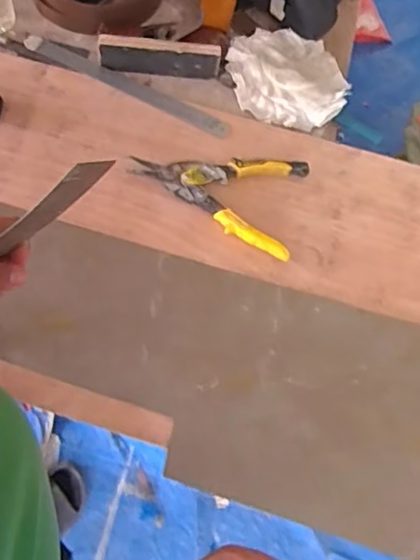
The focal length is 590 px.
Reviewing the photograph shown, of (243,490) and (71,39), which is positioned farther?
(71,39)

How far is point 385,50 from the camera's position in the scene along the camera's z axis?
1.907m

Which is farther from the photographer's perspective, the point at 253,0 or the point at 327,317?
the point at 253,0

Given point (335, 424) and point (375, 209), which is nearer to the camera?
point (335, 424)

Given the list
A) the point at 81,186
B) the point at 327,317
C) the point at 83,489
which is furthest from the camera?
the point at 83,489

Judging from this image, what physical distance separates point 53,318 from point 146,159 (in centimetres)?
25.0

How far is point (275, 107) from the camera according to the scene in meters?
0.846

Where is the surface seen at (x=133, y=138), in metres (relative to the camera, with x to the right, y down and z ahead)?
(-0.107, -0.199, 0.804)

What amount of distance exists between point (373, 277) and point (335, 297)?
2.37 inches

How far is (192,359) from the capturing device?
707mm

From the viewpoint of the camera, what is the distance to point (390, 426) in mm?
707

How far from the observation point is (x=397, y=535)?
0.673m

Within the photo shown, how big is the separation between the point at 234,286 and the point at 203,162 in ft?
0.588

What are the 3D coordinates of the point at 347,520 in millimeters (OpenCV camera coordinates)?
(139, 244, 670)

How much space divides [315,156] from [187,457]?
16.96 inches

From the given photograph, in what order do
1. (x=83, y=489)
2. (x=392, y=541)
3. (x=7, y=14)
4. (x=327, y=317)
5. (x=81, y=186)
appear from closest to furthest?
(x=81, y=186), (x=392, y=541), (x=327, y=317), (x=7, y=14), (x=83, y=489)

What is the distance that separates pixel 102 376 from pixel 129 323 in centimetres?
6.8

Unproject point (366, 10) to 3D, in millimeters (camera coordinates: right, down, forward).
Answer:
(526, -907, 1936)

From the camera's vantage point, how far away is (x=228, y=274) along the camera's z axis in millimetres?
744

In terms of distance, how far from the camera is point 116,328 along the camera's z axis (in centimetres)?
70.4

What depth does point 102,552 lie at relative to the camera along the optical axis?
4.377ft

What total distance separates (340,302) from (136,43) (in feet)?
1.479

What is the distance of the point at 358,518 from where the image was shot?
26.45 inches
